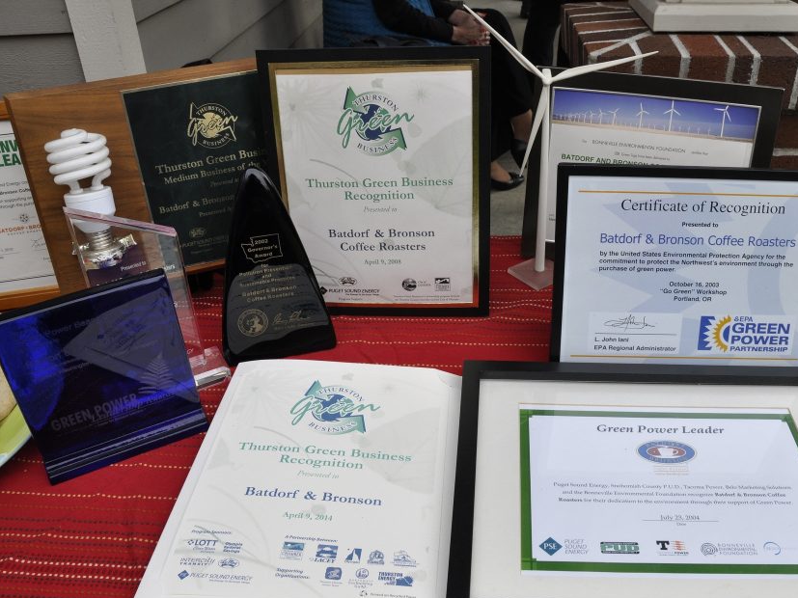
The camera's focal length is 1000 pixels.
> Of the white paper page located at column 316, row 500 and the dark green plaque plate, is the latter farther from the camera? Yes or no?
Yes.
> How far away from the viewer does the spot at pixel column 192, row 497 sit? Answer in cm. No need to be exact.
It's roughly 83 centimeters from the lens.
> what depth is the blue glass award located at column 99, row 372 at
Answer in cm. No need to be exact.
Approximately 84 centimeters.
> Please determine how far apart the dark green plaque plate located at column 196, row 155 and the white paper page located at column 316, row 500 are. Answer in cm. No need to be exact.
~42 centimeters
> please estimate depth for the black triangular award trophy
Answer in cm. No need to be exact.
About 97 centimeters.
